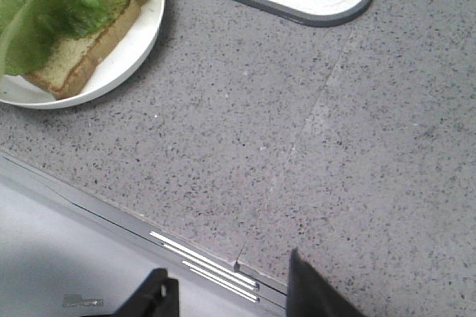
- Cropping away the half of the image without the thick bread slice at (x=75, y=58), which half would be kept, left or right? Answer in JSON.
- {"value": "left"}
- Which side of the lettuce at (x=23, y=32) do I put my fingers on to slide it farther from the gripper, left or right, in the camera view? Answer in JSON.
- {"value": "right"}
